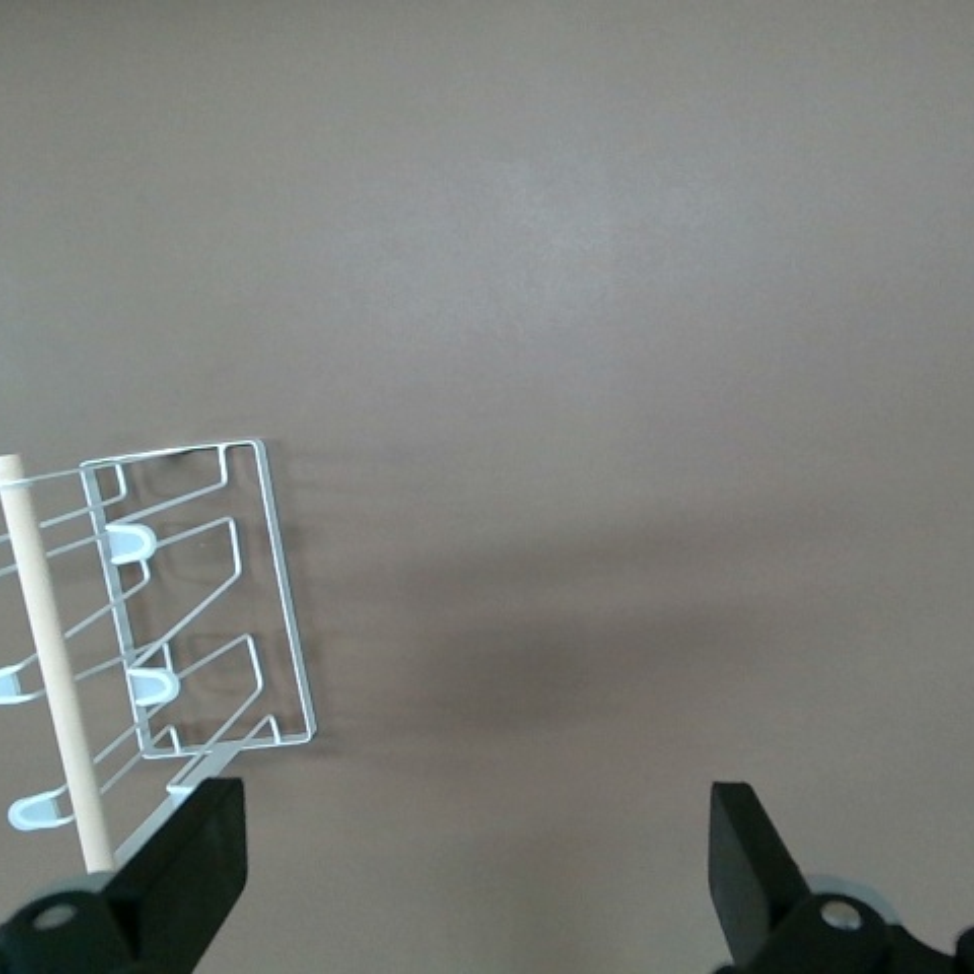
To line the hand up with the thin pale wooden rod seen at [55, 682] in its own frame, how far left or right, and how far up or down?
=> left 24.1 cm, down 5.8 cm
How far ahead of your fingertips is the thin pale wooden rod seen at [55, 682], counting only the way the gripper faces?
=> roughly 24.2 cm
